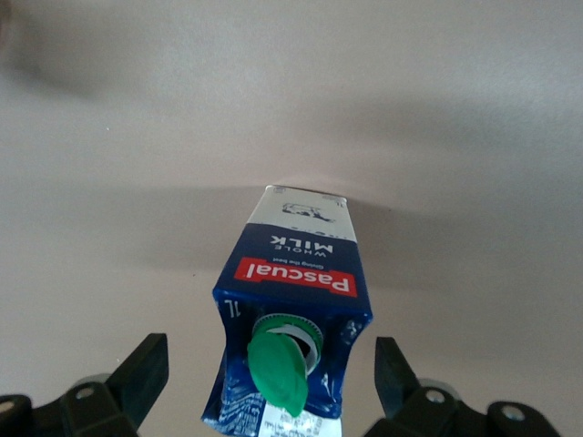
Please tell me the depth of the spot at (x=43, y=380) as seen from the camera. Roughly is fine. About 428 mm.
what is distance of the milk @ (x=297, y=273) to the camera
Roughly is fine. About 170 mm.
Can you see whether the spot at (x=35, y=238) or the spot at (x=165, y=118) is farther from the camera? The spot at (x=35, y=238).
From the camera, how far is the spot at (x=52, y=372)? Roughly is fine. About 423 mm.
